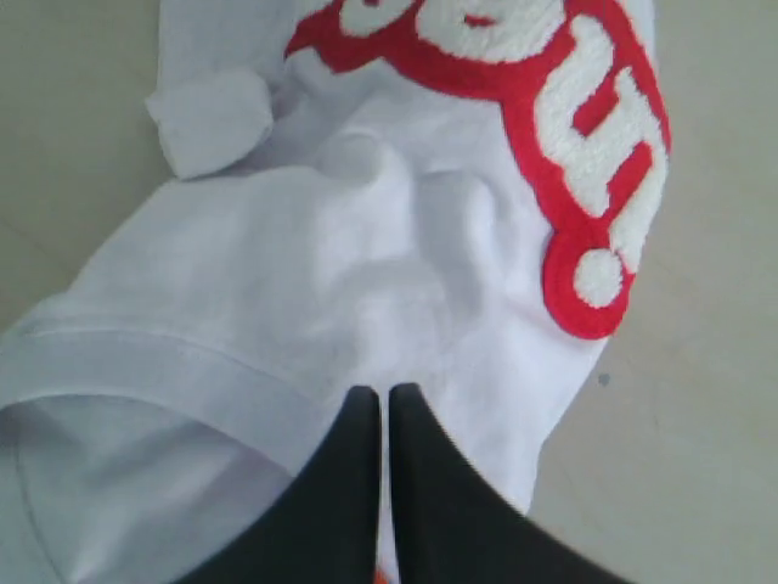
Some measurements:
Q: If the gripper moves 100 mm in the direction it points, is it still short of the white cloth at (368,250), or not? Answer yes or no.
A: no
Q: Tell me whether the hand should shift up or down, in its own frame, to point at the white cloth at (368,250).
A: up
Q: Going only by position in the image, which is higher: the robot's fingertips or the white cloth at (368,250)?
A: the white cloth at (368,250)
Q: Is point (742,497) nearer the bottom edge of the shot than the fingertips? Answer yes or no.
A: yes
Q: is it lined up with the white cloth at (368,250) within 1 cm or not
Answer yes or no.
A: no
